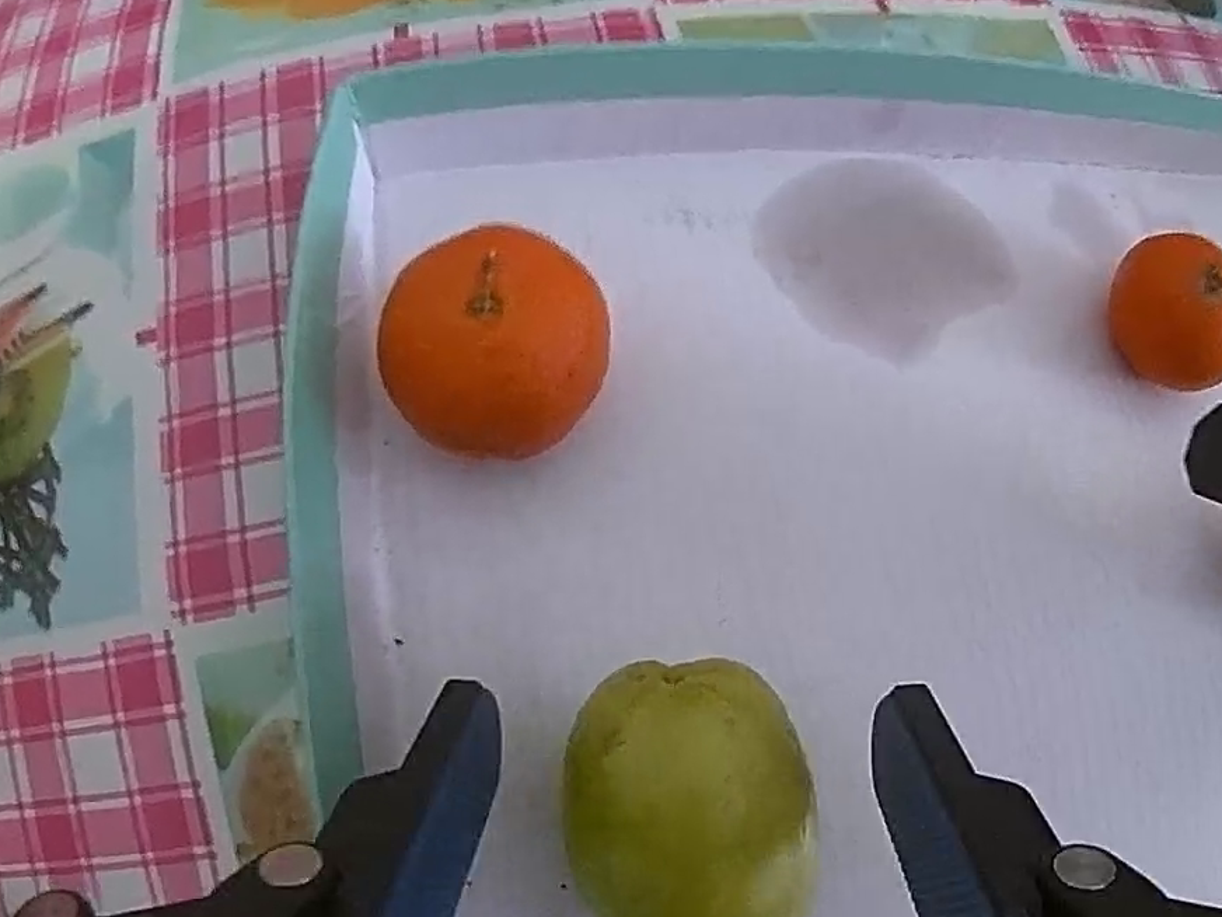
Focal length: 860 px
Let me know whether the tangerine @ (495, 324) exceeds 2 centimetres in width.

yep

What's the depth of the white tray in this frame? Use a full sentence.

The z-distance from the camera to the white tray is 16.3 centimetres.

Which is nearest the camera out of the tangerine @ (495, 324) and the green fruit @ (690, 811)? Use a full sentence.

Looking at the tangerine @ (495, 324) and the green fruit @ (690, 811), what sits nearer the lens is the green fruit.

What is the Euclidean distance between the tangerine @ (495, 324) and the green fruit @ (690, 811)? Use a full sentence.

The distance from the tangerine @ (495, 324) to the green fruit @ (690, 811) is 7.6 centimetres.

